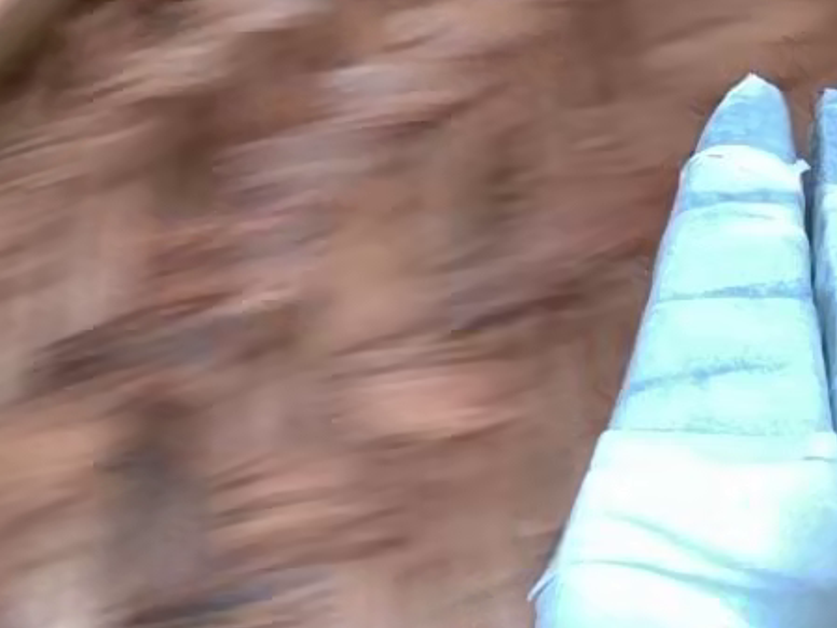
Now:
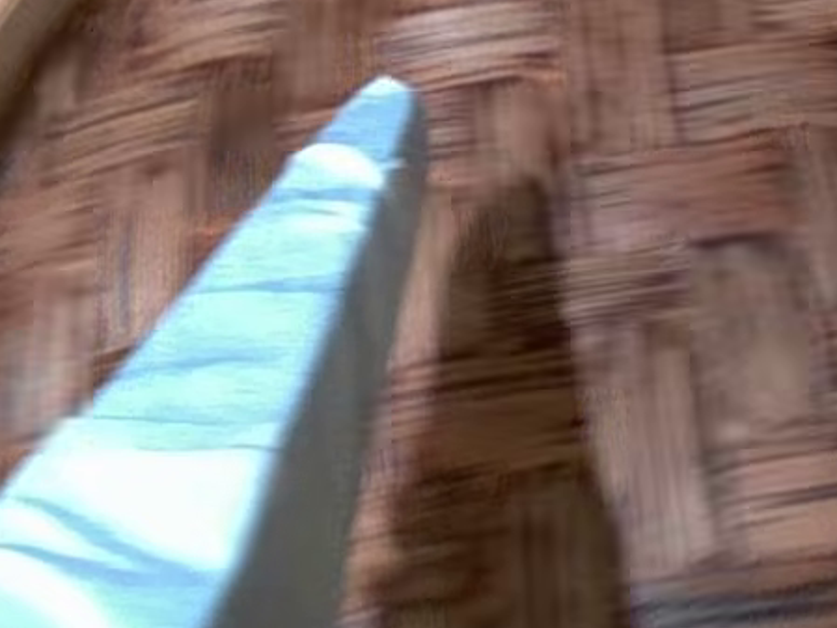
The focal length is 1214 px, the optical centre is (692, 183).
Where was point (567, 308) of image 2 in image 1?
[486, 315]
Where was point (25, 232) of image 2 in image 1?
out of view
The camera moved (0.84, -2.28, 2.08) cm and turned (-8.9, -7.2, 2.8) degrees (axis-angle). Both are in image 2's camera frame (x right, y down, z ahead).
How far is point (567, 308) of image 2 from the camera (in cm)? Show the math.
Same point in image 1: (486, 315)
Lens distortion: small
Corrected for the turn = (486, 315) rotated by (8.9, 7.2, -2.8) degrees = (643, 131)
Parallax in y = 131 - 308 = -177 px
Pixels from centre = 131 - 183 = -52 px
Depth = (focal length · move down - pixels from centre · move ahead) / parallax = (1214 · (-2.28) - (-52) · 2.08) / (-177) = (-2767.92 - (-108.16)) / (-177) = -2659.76 / (-177) = 15.0 cm
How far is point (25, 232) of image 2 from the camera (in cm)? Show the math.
Same point in image 1: out of view, so can't triangulate
Depth by eye ≈ 16.9 cm
